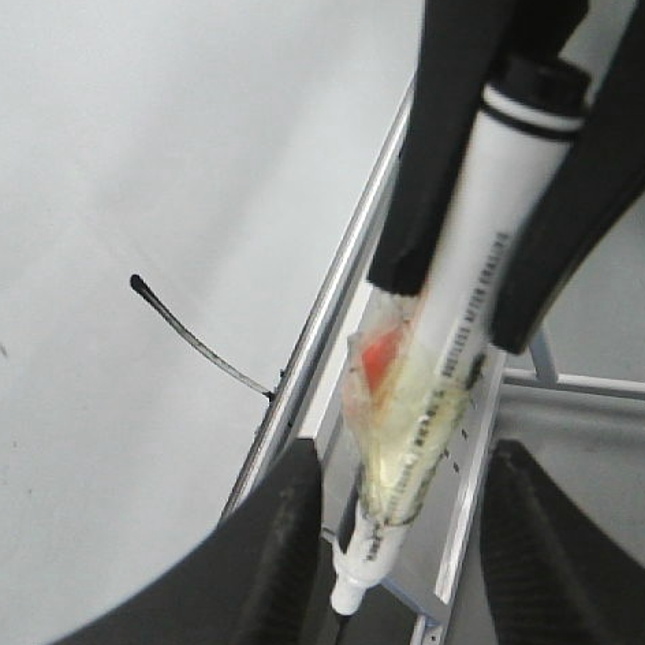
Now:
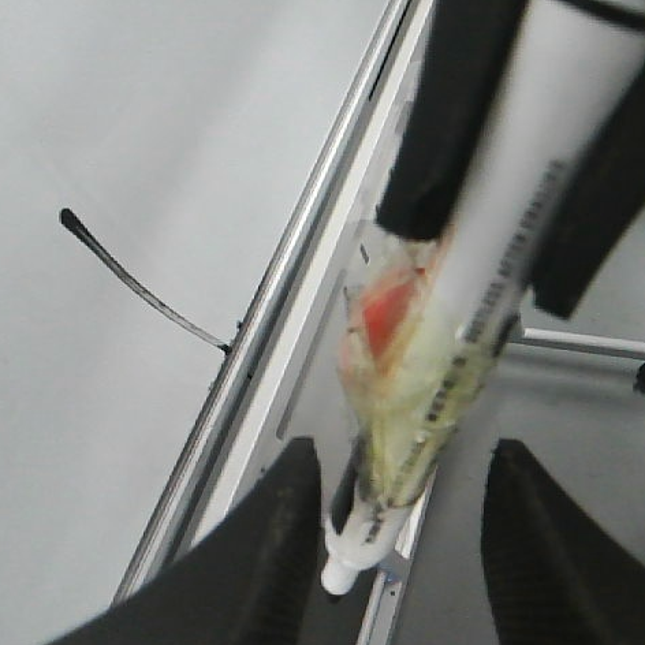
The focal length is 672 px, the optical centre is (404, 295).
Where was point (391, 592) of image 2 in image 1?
[432, 637]
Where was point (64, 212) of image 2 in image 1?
[134, 277]
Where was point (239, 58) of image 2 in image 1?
[279, 138]
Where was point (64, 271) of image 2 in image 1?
[134, 328]
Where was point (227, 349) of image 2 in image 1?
[271, 395]
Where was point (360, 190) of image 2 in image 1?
hidden
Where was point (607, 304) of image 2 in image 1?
[640, 348]
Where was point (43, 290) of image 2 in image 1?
[116, 345]
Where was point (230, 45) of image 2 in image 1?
[271, 128]
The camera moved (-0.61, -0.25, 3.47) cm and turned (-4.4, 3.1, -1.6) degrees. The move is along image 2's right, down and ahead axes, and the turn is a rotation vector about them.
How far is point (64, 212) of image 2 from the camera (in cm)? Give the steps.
In image 1: (134, 277)
Lens distortion: small
Without the rotation = (134, 277) rotated by (4.4, -3.1, 1.6) degrees = (90, 216)
Parallax in x = 90 - 64 = 26 px
Pixels from centre = 90 - 404 = -314 px
Depth = (focal length * move right - pixels from centre * move ahead) / parallax = (672 * (-0.61) - (-314) * 3.47) / 26 = (-409.92 - (-1089.58)) / 26 = 679.66 / 26 = 26.1 cm
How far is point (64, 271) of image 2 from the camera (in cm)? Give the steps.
In image 1: (134, 328)
Lens distortion: small
Without the rotation = (134, 328) rotated by (4.4, -3.1, 1.6) degrees = (91, 268)
Parallax in x = 91 - 64 = 27 px
Pixels from centre = 91 - 404 = -313 px
Depth = (focal length * move right - pixels from centre * move ahead) / parallax = (672 * (-0.61) - (-313) * 3.47) / 27 = (-409.92 - (-1086.11)) / 27 = 676.19 / 27 = 25.0 cm
